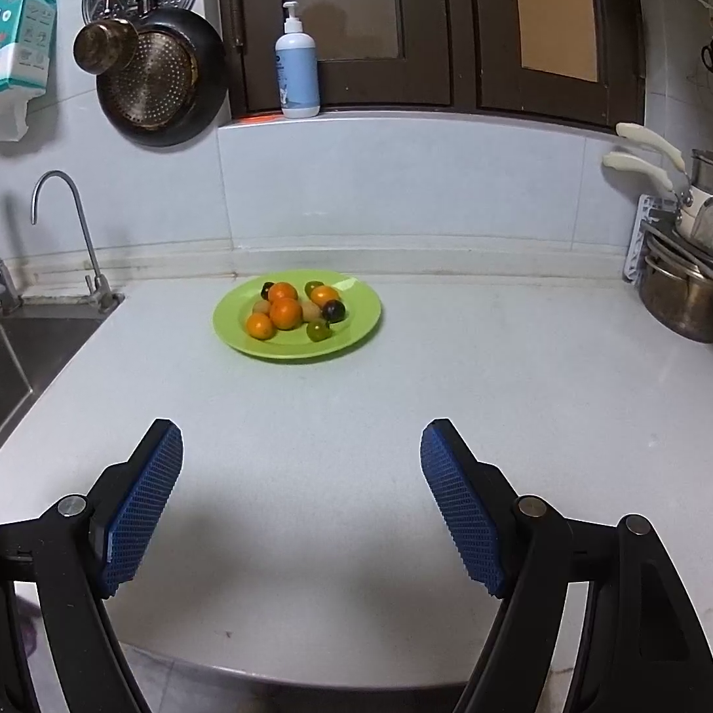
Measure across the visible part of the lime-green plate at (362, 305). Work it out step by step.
Physical size ≈ 21.9 cm
Opposite edges: (213, 314), (380, 314)
Apparent size = 380 - 213 = 167 px
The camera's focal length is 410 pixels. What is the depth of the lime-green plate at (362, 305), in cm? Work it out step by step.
Distance = focal length * physical size / apparent size = 410 * 21.9 / 167 = 53.8 cm
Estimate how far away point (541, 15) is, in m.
0.443
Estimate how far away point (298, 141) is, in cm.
56.2
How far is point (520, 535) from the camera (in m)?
0.066
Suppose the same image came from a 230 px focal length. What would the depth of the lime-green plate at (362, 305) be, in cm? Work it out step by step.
Distance = focal length * physical size / apparent size = 230 * 21.9 / 167 = 30.2 cm
